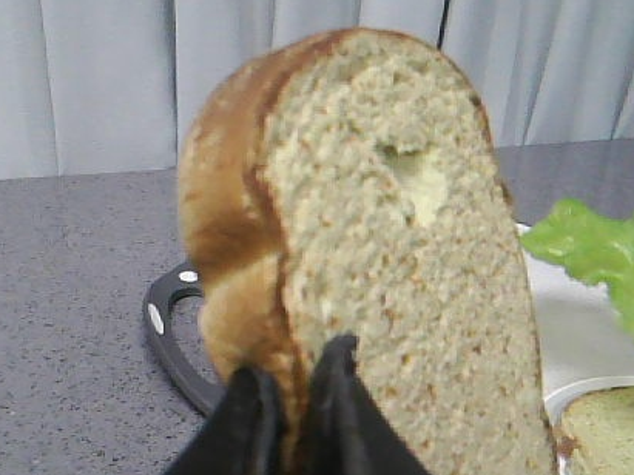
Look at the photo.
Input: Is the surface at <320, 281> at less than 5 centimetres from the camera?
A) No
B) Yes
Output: A
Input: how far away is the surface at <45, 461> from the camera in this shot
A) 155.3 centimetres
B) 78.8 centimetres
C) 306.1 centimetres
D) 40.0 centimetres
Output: D
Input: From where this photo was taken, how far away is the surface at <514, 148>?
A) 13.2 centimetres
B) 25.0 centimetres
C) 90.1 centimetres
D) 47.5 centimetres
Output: C
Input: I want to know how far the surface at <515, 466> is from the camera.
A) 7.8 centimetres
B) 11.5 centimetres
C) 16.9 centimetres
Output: C
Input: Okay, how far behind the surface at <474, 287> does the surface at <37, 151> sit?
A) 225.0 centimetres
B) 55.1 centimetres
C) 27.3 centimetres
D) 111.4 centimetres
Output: B
